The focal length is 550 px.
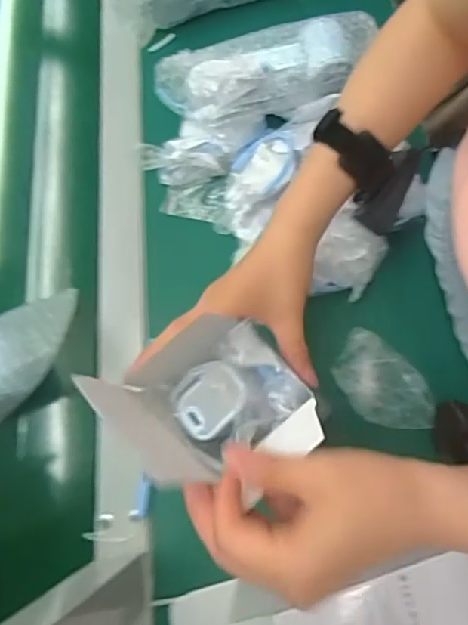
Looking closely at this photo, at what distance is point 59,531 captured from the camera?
61.4 centimetres

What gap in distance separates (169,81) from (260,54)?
0.321ft

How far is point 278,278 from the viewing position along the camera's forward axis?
0.371m

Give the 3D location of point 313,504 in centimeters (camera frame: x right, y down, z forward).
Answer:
(4.1, 8.5, 28.6)

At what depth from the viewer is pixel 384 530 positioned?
0.286m

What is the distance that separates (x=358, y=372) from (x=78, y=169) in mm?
394

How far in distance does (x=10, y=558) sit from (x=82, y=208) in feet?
1.096

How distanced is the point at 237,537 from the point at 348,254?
0.261 m

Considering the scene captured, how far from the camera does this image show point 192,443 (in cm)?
34.4

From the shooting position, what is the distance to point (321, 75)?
0.494 meters

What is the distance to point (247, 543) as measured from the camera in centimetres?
29.0

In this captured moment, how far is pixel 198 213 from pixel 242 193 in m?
0.062

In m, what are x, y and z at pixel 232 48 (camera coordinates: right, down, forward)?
(-0.003, -0.265, 0.513)

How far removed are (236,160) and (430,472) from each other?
337 mm

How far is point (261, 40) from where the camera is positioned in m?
0.504

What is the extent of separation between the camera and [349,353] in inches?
19.47

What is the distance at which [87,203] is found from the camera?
2.171ft

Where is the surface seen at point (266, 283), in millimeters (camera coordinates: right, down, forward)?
(24, -23, 370)
